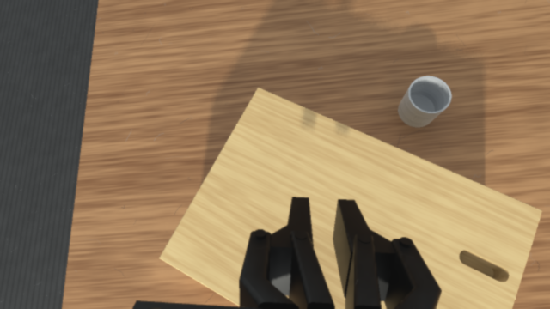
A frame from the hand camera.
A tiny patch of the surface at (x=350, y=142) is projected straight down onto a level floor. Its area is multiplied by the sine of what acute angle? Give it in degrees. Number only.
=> 90
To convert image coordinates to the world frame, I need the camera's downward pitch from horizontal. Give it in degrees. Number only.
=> 73
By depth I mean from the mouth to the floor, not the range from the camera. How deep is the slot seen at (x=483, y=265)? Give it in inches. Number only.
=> 0.6
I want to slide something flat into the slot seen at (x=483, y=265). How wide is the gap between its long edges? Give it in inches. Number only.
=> 0.3
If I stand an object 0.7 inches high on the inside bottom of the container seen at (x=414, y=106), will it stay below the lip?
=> yes
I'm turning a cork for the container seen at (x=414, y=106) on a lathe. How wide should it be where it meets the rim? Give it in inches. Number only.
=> 1.1
